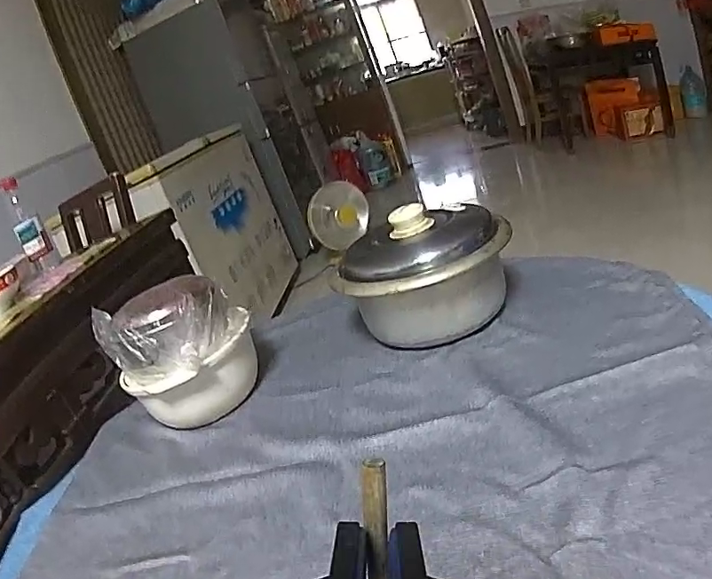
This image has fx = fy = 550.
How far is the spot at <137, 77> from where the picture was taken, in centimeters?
289.1 cm

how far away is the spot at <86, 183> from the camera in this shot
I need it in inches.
93.0 in

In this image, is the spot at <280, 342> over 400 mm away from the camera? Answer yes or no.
Yes

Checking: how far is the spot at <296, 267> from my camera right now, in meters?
2.914 m

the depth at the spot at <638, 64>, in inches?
140.4 in

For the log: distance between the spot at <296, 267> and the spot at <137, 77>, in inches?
59.9 in

